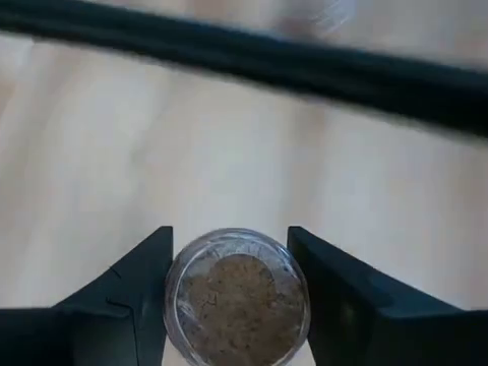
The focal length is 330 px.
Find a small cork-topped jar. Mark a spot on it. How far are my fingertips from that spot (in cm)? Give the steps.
Where the fingertips would meet: pixel (231, 240), depth ≈ 10.9 cm
Small cork-topped jar: pixel (237, 296), depth ≈ 7.9 cm
Forward = object depth - fingertip depth = 7.9 - 10.9 = -3.0 cm
Right of the fingertips ≈ -0.1 cm
Down from the fingertips ≈ 0.8 cm
Total distance = sqrt(forward^2 + right^2 + down^2) = sqrt((-3.0)^2 + (-0.1)^2 + 0.8^2) = 3.1 cm
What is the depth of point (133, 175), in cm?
18.3
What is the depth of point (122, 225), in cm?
17.5
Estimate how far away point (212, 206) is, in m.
0.178
